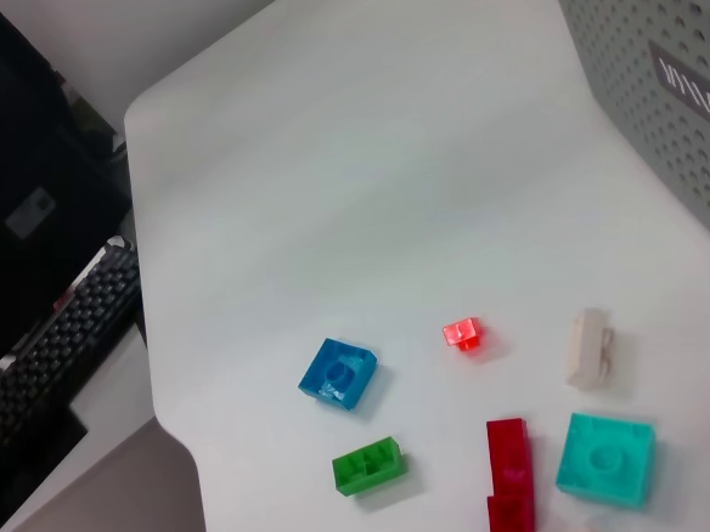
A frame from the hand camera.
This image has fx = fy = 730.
Input: In the actual world, the keyboard near (41,341) is how far from the spot at pixel (574,102)?
Output: 675 mm
Input: please estimate depth for the spot at pixel (161,445)
Output: 747 mm
Input: What is the depth value of the blue block near (341,372)?
Output: 381 mm
Input: How far is the blue block near (341,372) away from the spot at pixel (561,270)?
Output: 122 mm
Input: Which is nearer to us in this shot, the spot at pixel (150,57) or the spot at pixel (561,270)?
Output: the spot at pixel (561,270)
Input: how far the spot at pixel (161,445) from the spot at pixel (102,337)
Output: 148 mm
Input: What depth would a depth sensor at the camera report for the keyboard near (41,341)?
Output: 856 mm
